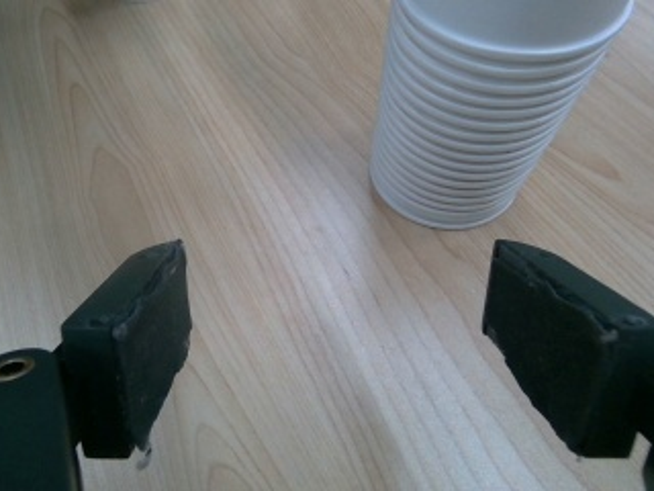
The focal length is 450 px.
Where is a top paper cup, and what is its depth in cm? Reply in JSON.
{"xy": [499, 29], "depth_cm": 12.2}
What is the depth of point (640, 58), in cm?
25.6
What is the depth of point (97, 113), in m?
0.255
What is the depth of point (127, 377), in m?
0.066
